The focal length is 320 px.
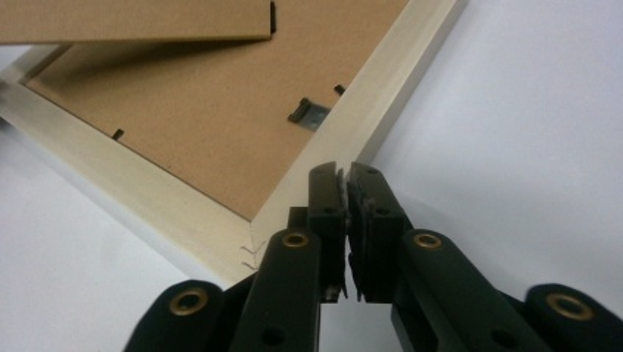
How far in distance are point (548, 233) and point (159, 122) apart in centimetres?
18.1

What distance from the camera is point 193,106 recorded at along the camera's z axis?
167mm

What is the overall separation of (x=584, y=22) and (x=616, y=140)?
2.92 inches

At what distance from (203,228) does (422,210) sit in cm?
8.8

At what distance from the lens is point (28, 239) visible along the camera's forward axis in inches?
6.49

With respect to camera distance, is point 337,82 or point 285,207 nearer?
point 285,207

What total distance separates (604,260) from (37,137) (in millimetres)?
269

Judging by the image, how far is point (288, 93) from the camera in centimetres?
15.7

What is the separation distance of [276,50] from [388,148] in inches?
3.26

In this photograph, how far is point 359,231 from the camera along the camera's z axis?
0.077 meters

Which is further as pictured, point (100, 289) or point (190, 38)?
point (190, 38)

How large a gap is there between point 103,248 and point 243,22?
0.457 feet

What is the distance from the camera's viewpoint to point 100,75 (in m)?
0.199

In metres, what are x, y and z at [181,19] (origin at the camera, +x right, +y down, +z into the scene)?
(-0.071, -0.086, 0.175)

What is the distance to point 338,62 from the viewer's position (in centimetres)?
16.1

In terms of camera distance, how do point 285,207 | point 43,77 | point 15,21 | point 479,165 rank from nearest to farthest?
point 285,207 → point 479,165 → point 15,21 → point 43,77

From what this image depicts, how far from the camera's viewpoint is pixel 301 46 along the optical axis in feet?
0.567

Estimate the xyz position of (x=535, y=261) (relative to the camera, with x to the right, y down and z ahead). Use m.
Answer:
(0.081, 0.031, 0.114)

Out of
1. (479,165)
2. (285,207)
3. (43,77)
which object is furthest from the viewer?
(43,77)

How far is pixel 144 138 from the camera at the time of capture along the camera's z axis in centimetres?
16.3

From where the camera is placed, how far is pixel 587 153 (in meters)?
0.129

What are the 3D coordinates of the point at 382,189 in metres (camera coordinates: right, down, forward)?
(0.018, 0.004, 0.081)

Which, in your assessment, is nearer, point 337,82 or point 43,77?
point 337,82
